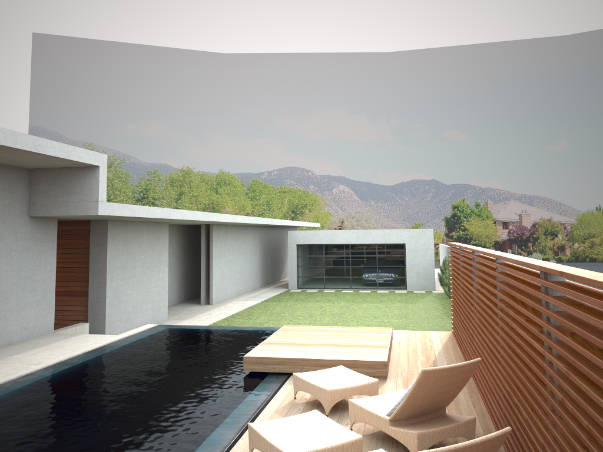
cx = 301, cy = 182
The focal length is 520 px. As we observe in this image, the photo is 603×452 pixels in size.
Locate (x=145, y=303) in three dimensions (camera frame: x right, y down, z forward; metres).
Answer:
(-4.30, 3.34, 14.35)

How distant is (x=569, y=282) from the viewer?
9.91 ft

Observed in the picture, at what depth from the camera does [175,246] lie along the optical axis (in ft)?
64.7

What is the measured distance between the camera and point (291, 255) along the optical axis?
24.9 metres

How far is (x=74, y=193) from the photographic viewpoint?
9851 millimetres

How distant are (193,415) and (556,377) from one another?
13.3 ft

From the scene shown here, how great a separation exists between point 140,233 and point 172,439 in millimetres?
9766

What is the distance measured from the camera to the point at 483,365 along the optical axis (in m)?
5.84

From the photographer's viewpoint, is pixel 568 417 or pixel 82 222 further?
pixel 82 222

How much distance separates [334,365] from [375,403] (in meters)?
1.98

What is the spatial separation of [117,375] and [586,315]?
6641 millimetres

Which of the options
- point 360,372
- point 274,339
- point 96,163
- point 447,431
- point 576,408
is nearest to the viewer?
point 576,408

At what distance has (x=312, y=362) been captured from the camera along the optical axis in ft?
23.4

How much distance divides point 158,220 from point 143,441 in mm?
9302

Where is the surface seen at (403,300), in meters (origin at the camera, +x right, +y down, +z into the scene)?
(3.92, 4.56, 20.09)

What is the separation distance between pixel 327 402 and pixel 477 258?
2.36m

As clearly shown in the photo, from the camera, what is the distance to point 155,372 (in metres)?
7.49

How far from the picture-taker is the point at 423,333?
396 inches

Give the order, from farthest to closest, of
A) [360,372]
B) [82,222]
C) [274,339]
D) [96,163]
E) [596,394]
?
[82,222] > [96,163] > [274,339] > [360,372] > [596,394]

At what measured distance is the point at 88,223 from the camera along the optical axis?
1305 cm

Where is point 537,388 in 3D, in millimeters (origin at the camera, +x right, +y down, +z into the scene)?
(1609, 1406, 3542)

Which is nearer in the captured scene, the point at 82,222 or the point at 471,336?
the point at 471,336

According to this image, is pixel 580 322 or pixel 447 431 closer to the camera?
pixel 580 322
